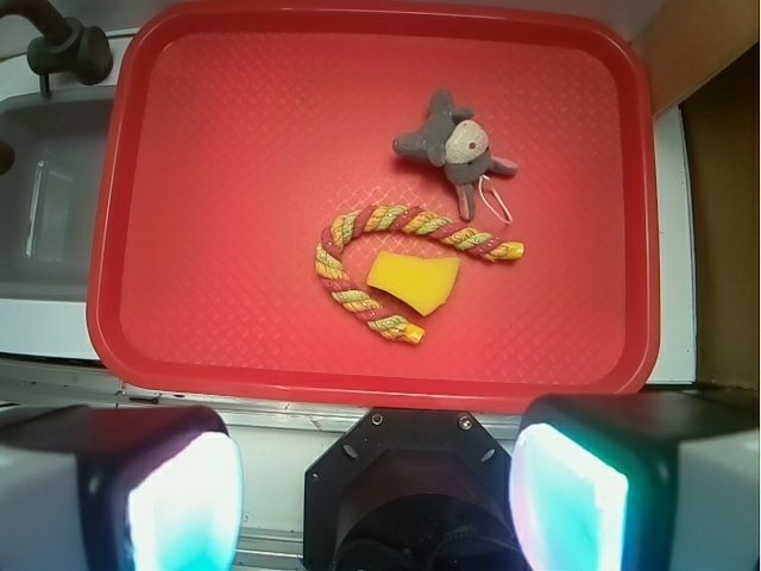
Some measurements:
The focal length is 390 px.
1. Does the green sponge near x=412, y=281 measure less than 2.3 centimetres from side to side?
no
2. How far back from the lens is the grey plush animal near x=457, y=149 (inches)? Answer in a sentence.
Along the camera's viewing axis, the grey plush animal near x=457, y=149 is 10.6 inches out.
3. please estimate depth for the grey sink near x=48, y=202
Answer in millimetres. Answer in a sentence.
The camera sees the grey sink near x=48, y=202 at a depth of 315 millimetres.
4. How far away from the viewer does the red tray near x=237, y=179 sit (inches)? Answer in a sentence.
The red tray near x=237, y=179 is at a depth of 11.8 inches.
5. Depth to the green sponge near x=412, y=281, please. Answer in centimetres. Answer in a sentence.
The range from the camera to the green sponge near x=412, y=281 is 28.2 centimetres.
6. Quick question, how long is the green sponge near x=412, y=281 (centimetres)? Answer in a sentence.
Measured end to end, the green sponge near x=412, y=281 is approximately 6.0 centimetres.
